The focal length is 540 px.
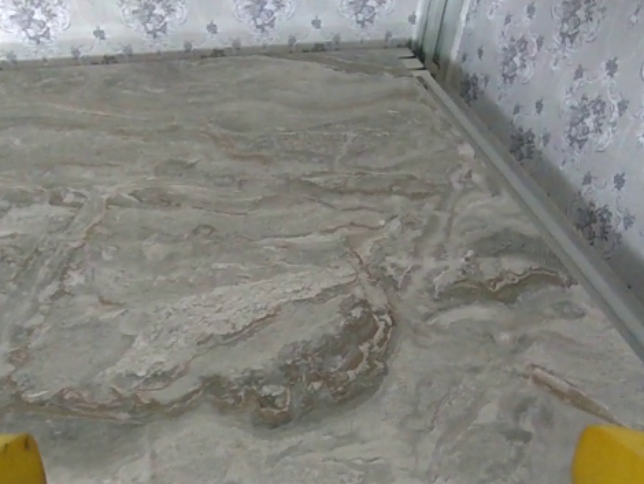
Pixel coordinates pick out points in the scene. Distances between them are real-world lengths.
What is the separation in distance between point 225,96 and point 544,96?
29.3 centimetres

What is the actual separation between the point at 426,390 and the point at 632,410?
0.359 feet

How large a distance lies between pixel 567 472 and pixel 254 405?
0.156 metres

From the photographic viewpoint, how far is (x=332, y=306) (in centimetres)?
32.1

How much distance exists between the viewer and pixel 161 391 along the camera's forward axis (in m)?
0.271

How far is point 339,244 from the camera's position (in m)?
0.361

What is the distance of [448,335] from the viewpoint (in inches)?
12.30

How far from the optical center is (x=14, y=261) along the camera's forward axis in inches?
12.91

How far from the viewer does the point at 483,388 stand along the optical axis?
28.8 centimetres

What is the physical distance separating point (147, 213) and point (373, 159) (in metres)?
0.183

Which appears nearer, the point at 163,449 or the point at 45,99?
the point at 163,449

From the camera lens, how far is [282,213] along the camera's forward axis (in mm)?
380

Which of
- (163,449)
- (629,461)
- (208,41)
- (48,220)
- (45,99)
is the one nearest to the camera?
(629,461)

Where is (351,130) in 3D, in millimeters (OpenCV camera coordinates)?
(25, -96, 467)

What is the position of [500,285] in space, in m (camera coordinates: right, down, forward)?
(0.114, 0.028, 0.345)

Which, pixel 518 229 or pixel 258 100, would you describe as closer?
pixel 518 229

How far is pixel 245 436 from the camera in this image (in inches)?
10.12

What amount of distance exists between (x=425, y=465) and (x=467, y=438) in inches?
1.09

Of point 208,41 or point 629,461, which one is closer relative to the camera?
point 629,461

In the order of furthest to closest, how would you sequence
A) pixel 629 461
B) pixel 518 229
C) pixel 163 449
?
pixel 518 229, pixel 163 449, pixel 629 461

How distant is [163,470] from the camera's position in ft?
0.791

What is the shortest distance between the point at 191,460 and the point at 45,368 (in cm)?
9.6

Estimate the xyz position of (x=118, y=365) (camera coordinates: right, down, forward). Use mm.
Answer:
(-109, 66, 280)
